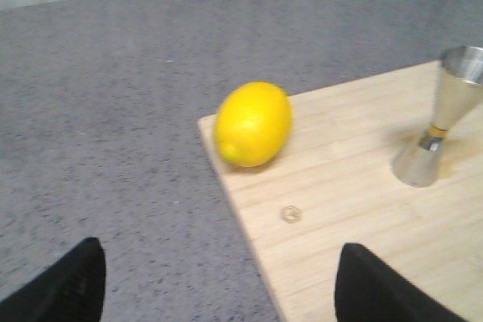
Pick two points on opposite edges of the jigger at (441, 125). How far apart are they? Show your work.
Physical span ≈ 12.1 cm
Edges: (414, 185), (478, 48)
Span in the image = √((478 - 414)² + (185 - 48)²) = 151 px
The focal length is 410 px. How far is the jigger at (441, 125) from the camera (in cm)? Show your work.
Depth = focal length · physical span / span in the image = 410 · 12.1 / 151 = 32.9 cm
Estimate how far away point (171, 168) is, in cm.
39.7
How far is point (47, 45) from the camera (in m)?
0.530
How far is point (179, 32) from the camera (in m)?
0.557
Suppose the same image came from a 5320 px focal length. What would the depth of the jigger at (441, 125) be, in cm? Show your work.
Depth = focal length · physical span / span in the image = 5320 · 12.1 / 151 = 426.3 cm
